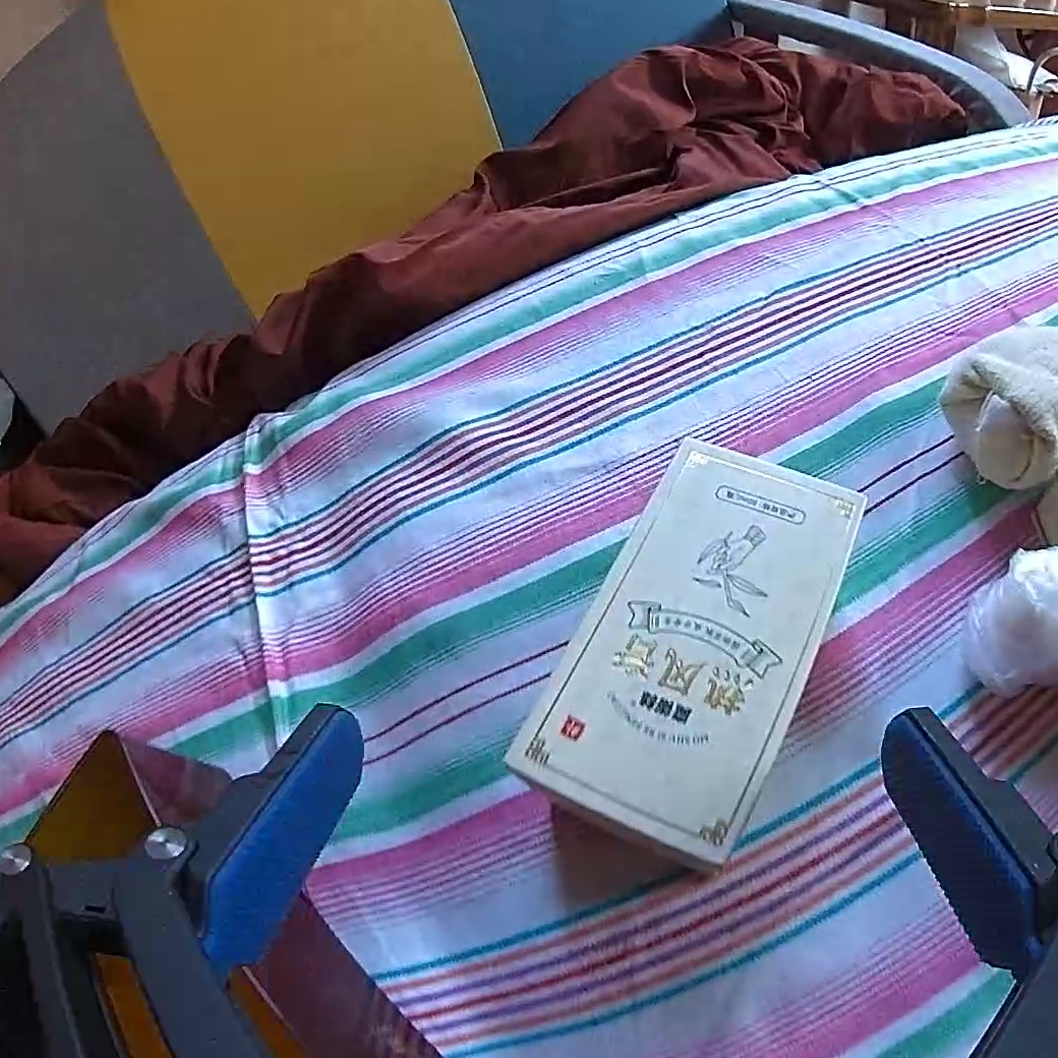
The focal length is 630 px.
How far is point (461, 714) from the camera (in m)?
0.185
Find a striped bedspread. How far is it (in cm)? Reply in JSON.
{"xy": [443, 466], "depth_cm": 23.8}
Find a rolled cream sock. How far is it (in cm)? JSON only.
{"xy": [1027, 415], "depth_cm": 16.4}
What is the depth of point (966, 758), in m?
0.084
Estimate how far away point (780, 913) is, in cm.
14.1
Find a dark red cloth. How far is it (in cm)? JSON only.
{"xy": [544, 222], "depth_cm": 30.7}
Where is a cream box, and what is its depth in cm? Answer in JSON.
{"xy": [689, 654], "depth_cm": 13.2}
